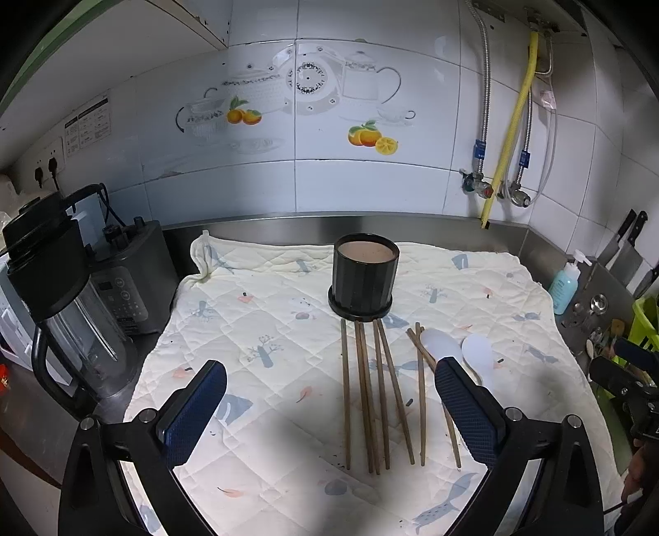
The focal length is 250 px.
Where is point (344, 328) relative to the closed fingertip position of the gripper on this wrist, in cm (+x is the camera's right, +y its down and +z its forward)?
(2.4, 3.2, 26.6)

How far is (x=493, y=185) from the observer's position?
0.478 meters

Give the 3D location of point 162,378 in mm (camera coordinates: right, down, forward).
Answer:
(-245, 134, 295)

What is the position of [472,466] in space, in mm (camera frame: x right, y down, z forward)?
(168, 213, 208)

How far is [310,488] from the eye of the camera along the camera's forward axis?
20.5 cm

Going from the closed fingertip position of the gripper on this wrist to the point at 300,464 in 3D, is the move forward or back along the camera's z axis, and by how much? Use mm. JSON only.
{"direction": "forward", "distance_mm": 97}

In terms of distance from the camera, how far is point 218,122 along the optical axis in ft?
1.197

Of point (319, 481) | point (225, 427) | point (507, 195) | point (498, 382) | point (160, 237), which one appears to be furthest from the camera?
point (507, 195)

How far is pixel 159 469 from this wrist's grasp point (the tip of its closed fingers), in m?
0.100

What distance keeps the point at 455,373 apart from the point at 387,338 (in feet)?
0.985

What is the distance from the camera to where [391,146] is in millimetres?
435

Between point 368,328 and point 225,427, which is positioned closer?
point 225,427

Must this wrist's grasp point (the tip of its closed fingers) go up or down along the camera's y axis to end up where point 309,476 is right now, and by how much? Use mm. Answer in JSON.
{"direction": "down", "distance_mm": 168}

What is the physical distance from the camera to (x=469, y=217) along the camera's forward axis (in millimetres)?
536

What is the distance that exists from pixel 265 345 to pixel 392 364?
0.186m

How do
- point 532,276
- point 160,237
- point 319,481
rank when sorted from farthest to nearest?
point 532,276 > point 160,237 > point 319,481

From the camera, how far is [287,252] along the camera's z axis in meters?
0.508

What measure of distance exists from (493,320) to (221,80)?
0.678 meters

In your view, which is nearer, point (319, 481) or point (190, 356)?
point (319, 481)

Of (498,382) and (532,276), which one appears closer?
(498,382)

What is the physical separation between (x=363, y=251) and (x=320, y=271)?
0.419ft

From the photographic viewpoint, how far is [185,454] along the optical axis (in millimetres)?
63

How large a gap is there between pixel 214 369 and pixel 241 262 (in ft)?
1.423

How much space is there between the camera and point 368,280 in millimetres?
368

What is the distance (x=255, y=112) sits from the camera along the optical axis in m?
0.367

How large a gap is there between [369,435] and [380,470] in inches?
1.83

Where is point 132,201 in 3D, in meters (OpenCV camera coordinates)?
(-0.440, -0.189, 0.416)
